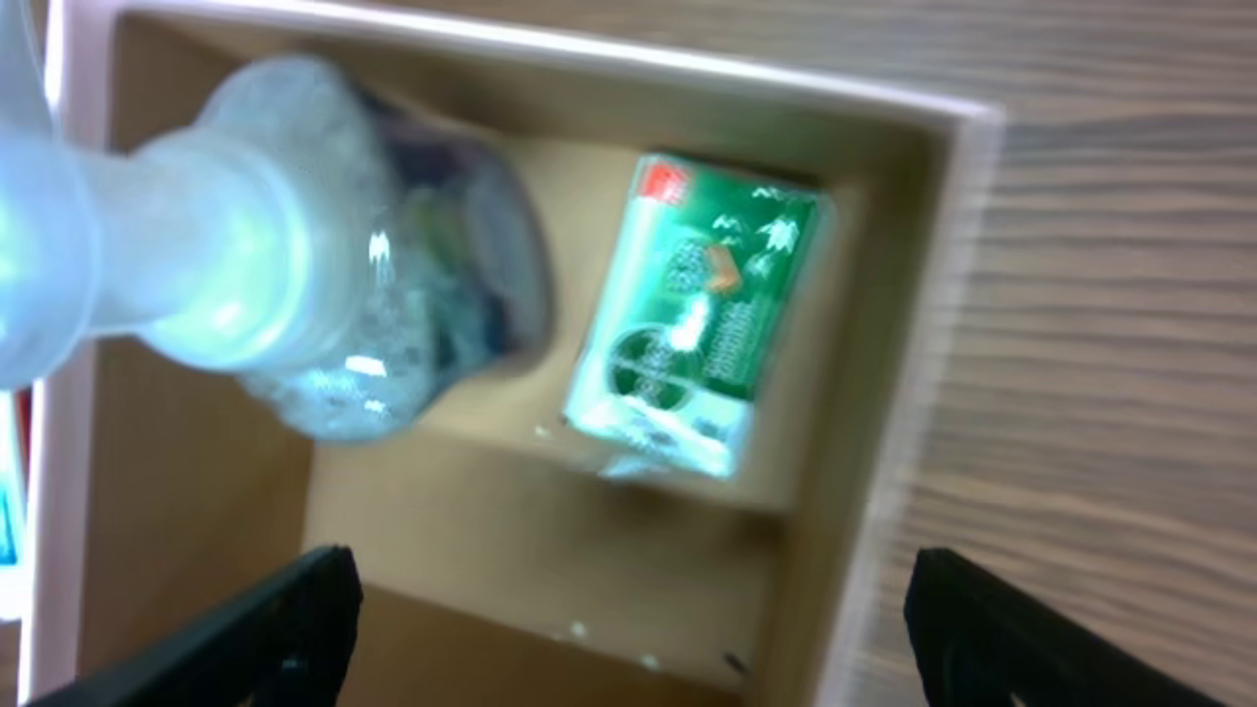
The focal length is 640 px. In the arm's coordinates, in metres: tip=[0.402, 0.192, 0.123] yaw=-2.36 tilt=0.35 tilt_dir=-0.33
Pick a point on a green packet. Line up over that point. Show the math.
Green packet: pixel (721, 226)
Spot straight below the gripper: (678, 429)
Offset right in the image ≈ 0.012 m
Offset up in the image ≈ 0.061 m
Image right, in the arm's axes = (cos(yaw), sin(yaw)) = (cos(-2.36), sin(-2.36)) = (-0.710, -0.704)
Image up, in the arm's axes = (-sin(yaw), cos(yaw)) = (0.704, -0.710)
Move = offset right × image right + offset up × image up = 0.012 × (-0.710, -0.704) + 0.061 × (0.704, -0.710) = (0.034, -0.052) m
Goal = tip + move = (0.402, 0.192) + (0.034, -0.052) = (0.436, 0.140) m
Distance to move = √(0.034² + (-0.052)²) = 0.062 m
Already lined up (within 0.02 m)? 0.062 ≥ 0.02, so no
